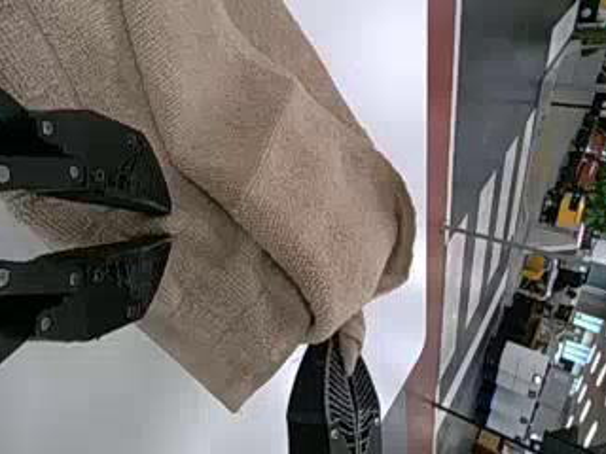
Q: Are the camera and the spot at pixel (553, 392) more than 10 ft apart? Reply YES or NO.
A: YES
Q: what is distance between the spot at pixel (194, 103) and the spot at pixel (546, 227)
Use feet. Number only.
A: 26.3
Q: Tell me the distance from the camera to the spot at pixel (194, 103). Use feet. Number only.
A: 0.7
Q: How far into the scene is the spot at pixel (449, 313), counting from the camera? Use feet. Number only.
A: 14.9
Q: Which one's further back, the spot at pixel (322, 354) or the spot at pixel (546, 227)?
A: spot at pixel (546, 227)
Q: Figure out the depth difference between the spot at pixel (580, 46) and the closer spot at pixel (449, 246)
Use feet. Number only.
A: 9.8
